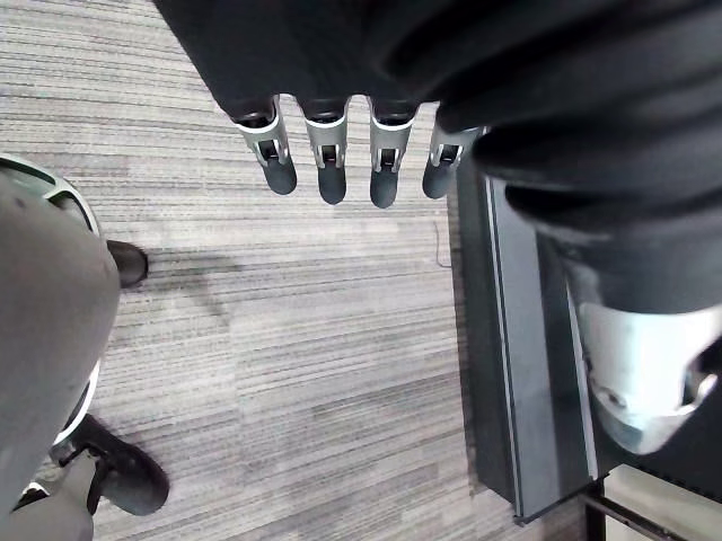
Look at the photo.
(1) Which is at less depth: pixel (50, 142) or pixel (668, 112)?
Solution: pixel (668, 112)
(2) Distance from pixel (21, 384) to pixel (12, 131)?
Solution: 52.8 cm
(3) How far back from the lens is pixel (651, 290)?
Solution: 7.4 cm
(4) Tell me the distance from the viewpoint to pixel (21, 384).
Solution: 12.9 cm
